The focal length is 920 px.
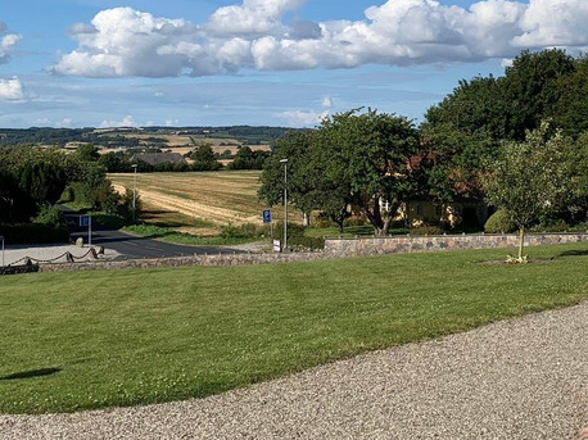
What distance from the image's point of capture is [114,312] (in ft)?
58.5

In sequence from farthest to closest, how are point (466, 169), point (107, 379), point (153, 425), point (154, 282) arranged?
point (466, 169) → point (154, 282) → point (107, 379) → point (153, 425)

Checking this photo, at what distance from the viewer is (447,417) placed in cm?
773

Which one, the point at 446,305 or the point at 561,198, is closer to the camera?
the point at 446,305

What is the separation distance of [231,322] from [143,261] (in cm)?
2452

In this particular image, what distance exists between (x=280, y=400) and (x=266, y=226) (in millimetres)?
47471

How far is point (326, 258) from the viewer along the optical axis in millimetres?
31940

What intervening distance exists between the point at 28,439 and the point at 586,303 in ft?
27.5

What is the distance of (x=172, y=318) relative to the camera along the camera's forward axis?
15812 mm

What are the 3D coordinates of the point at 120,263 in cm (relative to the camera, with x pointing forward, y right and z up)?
(3747, -677, -164)

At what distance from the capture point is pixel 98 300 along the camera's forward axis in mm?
20622

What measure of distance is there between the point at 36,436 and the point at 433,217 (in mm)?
46171

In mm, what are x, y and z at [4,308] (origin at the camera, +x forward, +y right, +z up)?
(20348, -6036, -1804)

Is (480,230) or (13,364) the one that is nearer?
(13,364)

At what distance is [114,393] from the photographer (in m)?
9.34

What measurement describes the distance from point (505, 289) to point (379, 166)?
33.6m

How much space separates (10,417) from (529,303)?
7.46 m

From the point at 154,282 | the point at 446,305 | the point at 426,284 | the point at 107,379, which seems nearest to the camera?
the point at 107,379

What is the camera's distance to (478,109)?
62.1 metres

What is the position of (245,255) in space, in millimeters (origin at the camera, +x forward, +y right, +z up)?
(36957, -1835, -1359)

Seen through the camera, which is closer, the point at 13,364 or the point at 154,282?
the point at 13,364

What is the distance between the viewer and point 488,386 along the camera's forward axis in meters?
8.68

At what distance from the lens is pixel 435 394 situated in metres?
8.53
